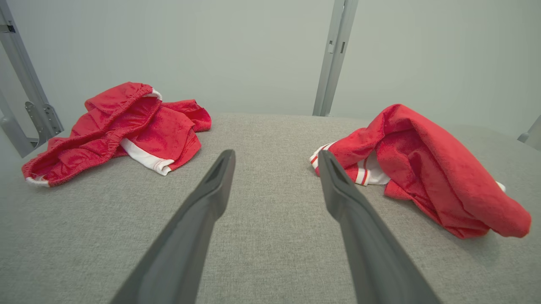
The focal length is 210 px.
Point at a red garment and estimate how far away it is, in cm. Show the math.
Location: (440, 177)
Edge pixels: (418, 207), (455, 138)
Apparent size = √((455 − 418)² + (207 − 138)²) = 78 px
Real size ≈ 8.6 cm
Distance from the camera = focal length × real size ÷ apparent size = 210 × 8.6 ÷ 78 = 23.2 cm
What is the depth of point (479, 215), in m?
0.19
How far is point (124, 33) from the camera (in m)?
0.54
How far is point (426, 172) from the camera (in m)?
0.22
